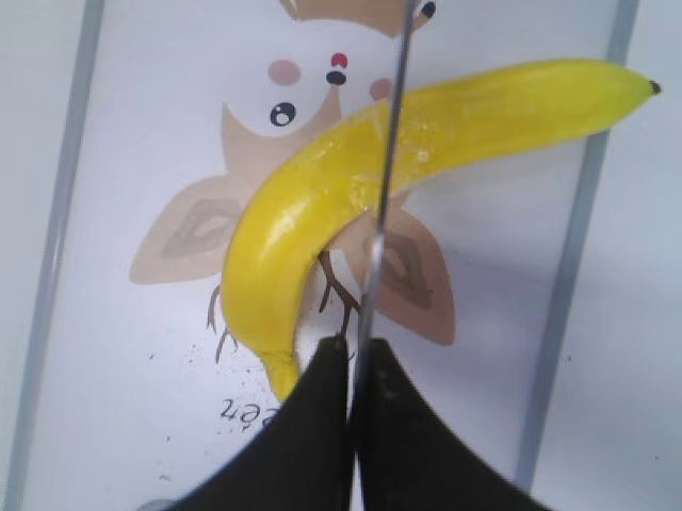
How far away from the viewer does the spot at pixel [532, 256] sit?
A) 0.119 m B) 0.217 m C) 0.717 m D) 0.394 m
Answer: B
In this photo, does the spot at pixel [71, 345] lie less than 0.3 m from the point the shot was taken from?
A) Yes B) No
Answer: A
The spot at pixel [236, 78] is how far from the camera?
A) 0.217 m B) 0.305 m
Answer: A
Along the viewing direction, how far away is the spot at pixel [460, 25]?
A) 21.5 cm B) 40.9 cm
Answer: A
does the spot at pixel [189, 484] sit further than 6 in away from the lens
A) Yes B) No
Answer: A
